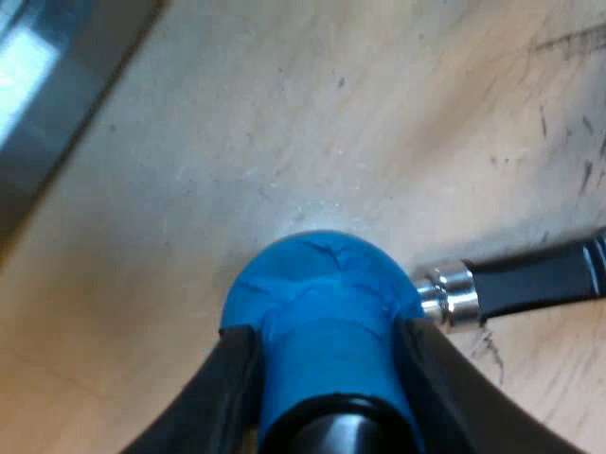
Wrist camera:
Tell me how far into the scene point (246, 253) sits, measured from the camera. 0.219 m
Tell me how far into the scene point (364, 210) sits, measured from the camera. 0.226 m
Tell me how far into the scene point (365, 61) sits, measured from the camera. 0.229 m
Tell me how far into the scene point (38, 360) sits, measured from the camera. 0.207 m
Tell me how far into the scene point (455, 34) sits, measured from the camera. 0.236 m
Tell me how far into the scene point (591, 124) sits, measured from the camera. 0.242 m
